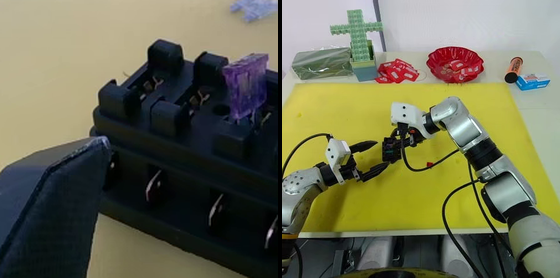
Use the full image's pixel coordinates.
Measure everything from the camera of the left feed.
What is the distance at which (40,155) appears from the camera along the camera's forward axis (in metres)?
0.09

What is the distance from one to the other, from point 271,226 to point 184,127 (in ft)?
0.11

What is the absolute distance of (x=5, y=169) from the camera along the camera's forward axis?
80 mm

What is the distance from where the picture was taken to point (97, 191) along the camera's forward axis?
3.83 inches

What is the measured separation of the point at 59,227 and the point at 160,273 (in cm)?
5.5

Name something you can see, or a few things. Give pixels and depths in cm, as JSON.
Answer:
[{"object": "purple fuse", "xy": [244, 85], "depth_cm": 12.2}, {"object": "fuse box", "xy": [226, 179], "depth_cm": 12.2}, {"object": "pale grey fuse", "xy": [254, 6], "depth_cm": 22.2}]

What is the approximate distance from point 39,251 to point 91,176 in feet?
0.08

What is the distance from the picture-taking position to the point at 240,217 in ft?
0.41

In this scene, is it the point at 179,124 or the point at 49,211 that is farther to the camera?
the point at 179,124

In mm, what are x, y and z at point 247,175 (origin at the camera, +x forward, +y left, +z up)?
(117, -26, -9)

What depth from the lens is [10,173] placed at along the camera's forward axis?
0.258 ft

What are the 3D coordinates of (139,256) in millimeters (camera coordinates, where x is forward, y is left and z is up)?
(131, 0, -30)

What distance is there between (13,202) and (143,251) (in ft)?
0.22

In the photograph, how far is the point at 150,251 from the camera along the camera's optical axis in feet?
0.43

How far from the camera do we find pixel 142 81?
0.460 feet

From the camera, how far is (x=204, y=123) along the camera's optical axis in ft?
0.42
